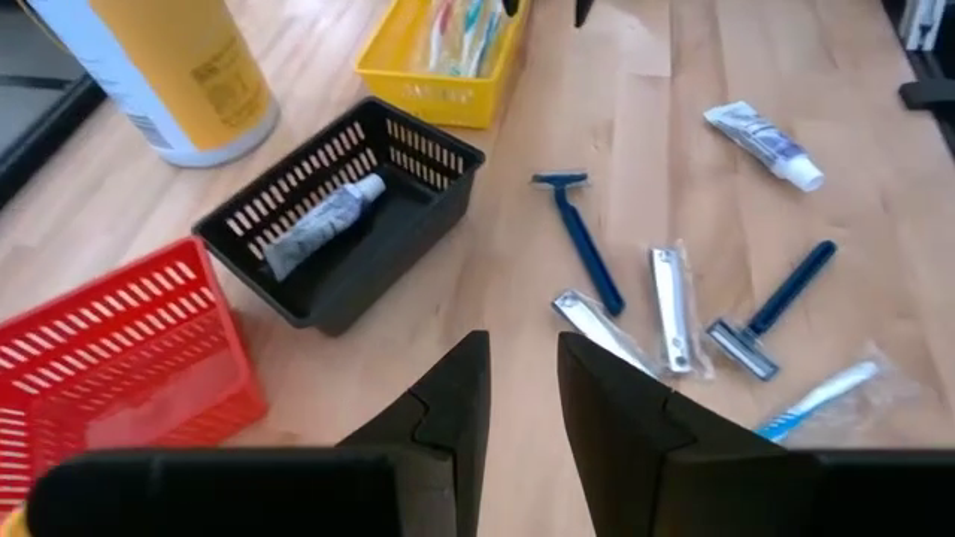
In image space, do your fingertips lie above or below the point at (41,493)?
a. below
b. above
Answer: b. above
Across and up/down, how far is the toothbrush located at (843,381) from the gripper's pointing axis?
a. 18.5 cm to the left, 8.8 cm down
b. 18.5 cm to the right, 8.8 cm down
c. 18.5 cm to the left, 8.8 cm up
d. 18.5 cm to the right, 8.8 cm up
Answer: b. 18.5 cm to the right, 8.8 cm down
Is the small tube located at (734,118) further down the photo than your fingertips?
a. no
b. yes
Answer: a. no
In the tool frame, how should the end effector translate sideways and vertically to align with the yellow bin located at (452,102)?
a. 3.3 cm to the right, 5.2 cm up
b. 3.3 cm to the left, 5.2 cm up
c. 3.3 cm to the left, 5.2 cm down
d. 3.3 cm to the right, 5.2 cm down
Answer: b. 3.3 cm to the left, 5.2 cm up
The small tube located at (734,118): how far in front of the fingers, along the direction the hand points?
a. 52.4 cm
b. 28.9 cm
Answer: b. 28.9 cm
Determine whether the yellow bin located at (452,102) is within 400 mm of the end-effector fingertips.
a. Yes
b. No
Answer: a. Yes
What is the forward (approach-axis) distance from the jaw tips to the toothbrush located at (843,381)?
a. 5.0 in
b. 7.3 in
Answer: a. 5.0 in
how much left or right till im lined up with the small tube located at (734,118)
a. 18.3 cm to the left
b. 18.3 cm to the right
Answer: b. 18.3 cm to the right
